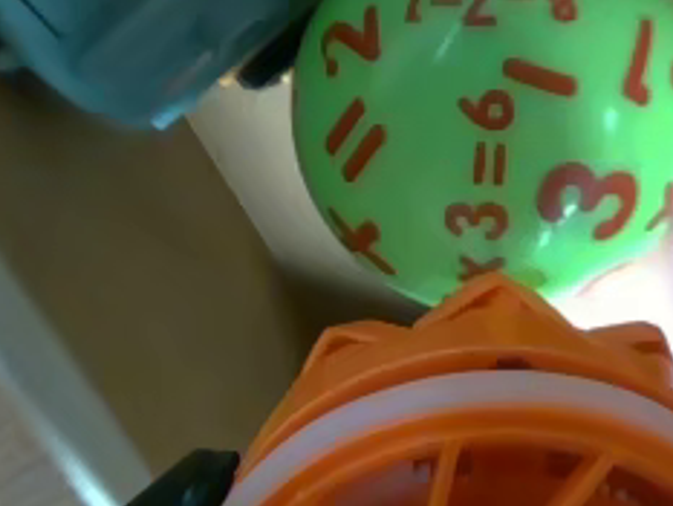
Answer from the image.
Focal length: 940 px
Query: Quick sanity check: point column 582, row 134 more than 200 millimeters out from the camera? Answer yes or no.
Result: no
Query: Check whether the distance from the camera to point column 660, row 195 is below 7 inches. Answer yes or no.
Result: yes
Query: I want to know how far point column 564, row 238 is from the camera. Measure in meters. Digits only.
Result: 0.126
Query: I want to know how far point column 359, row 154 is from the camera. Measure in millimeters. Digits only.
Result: 131
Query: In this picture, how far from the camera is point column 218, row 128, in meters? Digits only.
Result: 0.212
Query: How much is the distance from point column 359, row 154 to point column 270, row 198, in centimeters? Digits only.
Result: 8.5
